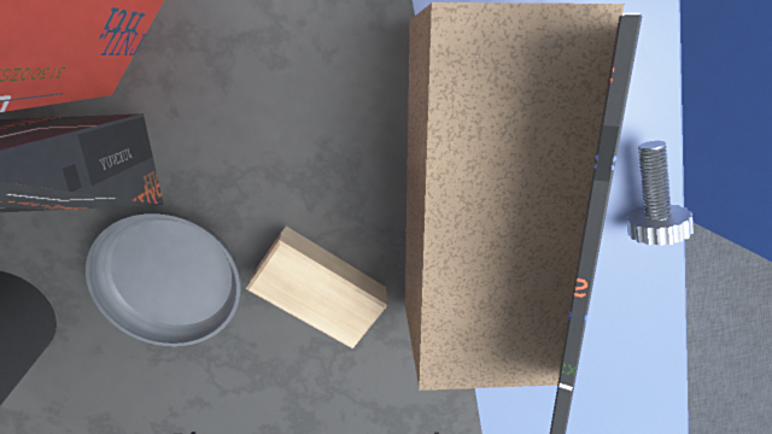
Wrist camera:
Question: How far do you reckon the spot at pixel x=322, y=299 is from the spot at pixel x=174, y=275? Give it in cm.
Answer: 6.8

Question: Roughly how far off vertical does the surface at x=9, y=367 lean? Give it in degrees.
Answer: 8

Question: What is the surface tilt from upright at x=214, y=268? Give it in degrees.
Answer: 90

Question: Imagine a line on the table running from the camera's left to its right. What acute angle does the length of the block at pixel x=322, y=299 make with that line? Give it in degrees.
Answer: 36

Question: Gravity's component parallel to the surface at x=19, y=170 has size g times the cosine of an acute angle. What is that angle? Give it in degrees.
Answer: 0

